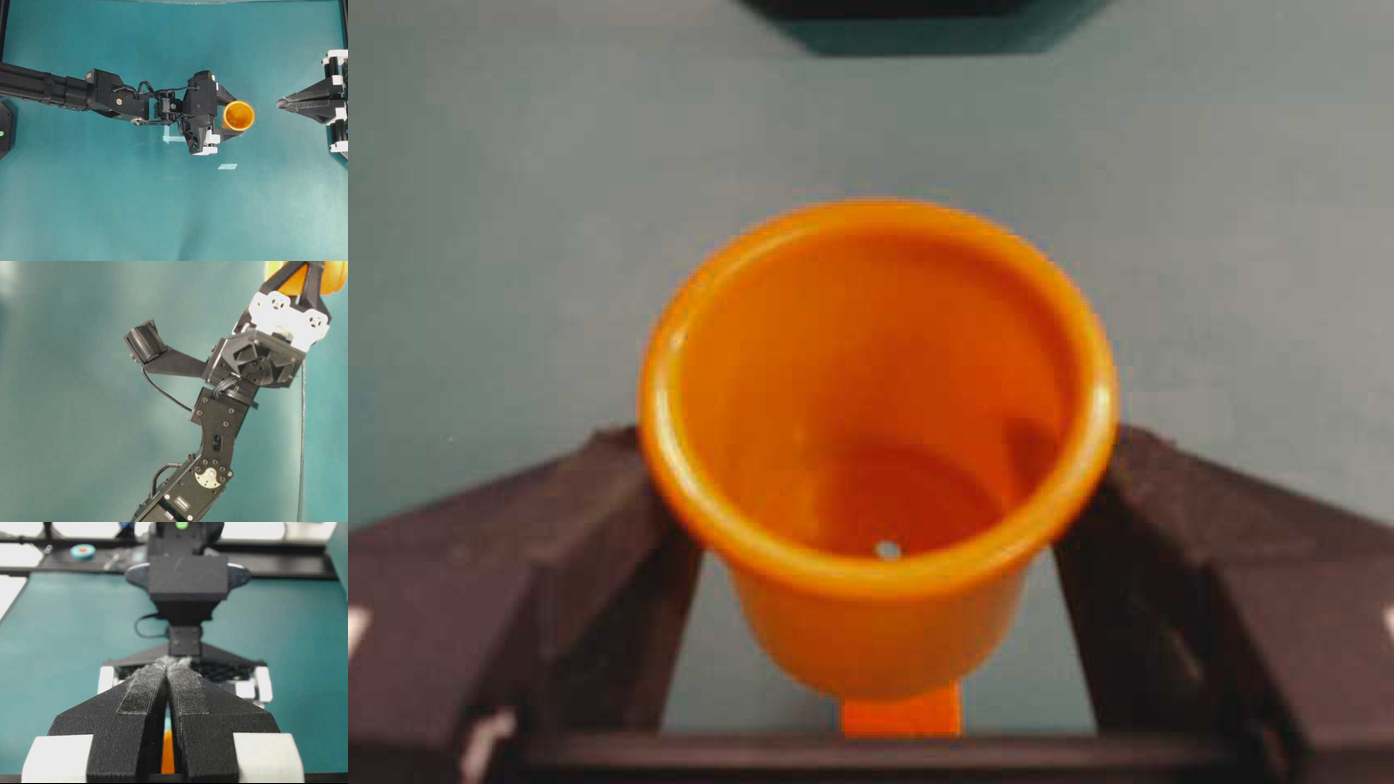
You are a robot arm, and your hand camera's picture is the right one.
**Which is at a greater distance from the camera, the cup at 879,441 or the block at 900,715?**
the block

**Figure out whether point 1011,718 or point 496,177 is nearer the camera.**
point 1011,718

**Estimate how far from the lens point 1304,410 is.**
273 mm

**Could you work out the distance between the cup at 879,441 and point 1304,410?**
161 mm

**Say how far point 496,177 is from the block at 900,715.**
219 mm

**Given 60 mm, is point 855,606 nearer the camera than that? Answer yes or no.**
no

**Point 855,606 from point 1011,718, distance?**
139 mm

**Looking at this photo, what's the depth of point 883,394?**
156 mm

